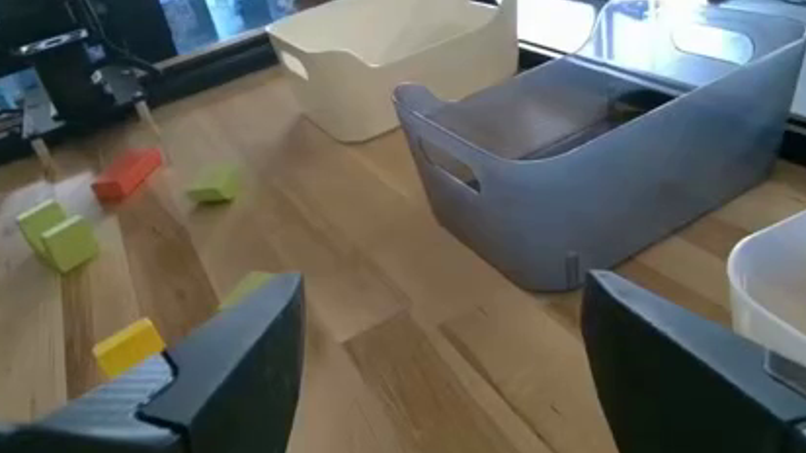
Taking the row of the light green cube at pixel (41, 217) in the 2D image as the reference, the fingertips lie below it.
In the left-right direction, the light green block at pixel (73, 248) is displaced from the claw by 0.230m left.
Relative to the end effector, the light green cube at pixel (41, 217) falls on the left.
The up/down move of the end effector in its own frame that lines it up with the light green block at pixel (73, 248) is 0.135m down.
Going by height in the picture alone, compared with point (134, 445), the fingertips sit higher.
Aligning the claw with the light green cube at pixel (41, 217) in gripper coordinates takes 0.263m left and 0.123m down.
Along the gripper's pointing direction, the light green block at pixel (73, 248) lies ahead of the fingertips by 0.296m.
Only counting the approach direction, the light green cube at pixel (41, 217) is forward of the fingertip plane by 0.321m.
